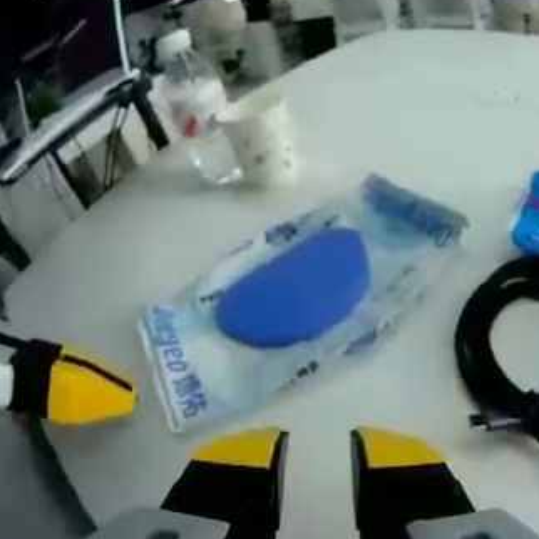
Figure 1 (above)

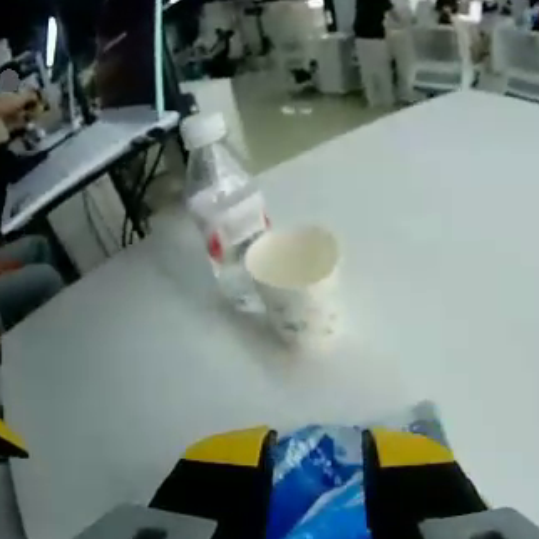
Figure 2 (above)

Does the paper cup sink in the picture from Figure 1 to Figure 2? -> yes
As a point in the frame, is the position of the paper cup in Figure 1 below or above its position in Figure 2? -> above
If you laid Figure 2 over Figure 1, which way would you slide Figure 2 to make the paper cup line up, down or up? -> up
